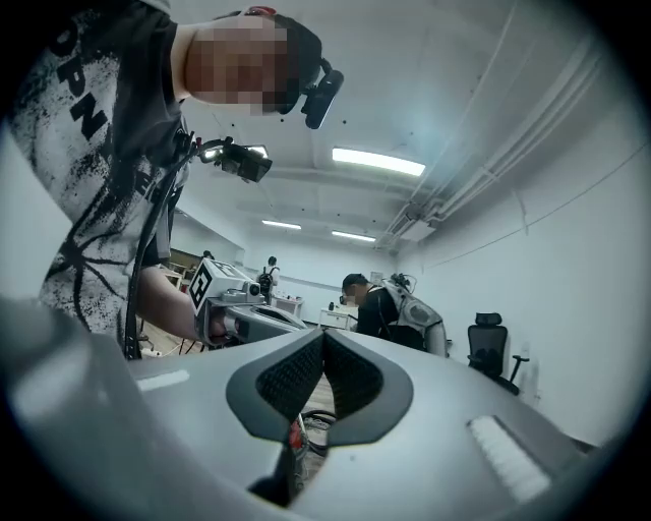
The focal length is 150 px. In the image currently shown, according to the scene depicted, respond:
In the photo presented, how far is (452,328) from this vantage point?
2.184m

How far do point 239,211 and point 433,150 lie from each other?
581.3 centimetres

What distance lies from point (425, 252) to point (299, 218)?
13.052 feet

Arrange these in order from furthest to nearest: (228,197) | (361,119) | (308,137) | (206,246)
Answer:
(206,246), (228,197), (308,137), (361,119)

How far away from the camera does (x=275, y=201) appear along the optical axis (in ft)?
15.005

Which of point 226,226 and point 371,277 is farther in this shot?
point 371,277

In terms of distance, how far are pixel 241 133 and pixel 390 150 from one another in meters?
2.965

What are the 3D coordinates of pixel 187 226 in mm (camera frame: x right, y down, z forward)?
(-6431, -1312, 5634)

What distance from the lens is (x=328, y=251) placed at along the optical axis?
234.16 inches

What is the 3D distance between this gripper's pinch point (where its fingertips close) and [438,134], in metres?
3.237

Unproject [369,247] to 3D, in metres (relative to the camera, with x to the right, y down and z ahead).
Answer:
(1.712, -0.275, 5.932)

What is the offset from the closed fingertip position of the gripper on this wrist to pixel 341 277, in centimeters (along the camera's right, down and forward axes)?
(57.1, 80.5, 565.7)

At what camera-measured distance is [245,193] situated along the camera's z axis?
13.867 ft

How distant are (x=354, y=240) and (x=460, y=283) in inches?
151.04

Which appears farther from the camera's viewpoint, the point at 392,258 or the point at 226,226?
the point at 392,258

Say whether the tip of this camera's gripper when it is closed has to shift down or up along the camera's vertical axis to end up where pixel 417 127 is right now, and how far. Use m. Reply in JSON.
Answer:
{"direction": "up", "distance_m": 2.114}

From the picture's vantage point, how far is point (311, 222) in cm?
505.2

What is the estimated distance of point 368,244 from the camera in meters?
5.736

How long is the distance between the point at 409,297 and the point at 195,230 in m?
8.163

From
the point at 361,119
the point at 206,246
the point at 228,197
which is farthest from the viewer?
the point at 206,246

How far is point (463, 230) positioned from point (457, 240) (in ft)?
0.816

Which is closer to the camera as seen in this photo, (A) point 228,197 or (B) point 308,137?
(B) point 308,137

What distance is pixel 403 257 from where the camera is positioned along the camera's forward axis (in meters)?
5.180

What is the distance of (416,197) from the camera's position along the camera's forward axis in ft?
9.986

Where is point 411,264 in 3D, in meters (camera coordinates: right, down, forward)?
(2.682, 0.296, 4.480)

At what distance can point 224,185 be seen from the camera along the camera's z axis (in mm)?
3910

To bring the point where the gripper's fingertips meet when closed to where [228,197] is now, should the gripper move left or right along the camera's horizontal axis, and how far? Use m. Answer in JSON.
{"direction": "left", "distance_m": 3.206}
